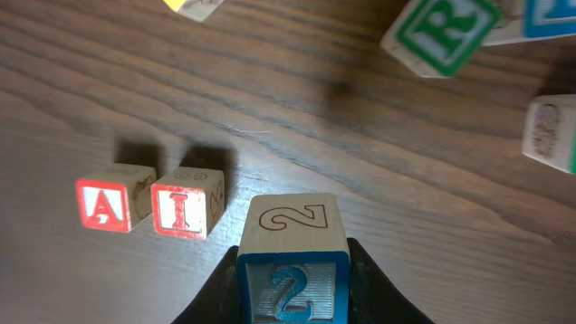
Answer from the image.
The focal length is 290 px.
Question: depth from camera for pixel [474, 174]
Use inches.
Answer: Looks like 6 inches.

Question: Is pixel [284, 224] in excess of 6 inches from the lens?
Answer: no

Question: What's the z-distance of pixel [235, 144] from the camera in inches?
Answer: Close to 7 inches.

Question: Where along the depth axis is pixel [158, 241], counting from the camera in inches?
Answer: Pixel [158, 241] sits about 8 inches away.

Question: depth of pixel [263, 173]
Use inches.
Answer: 7 inches.

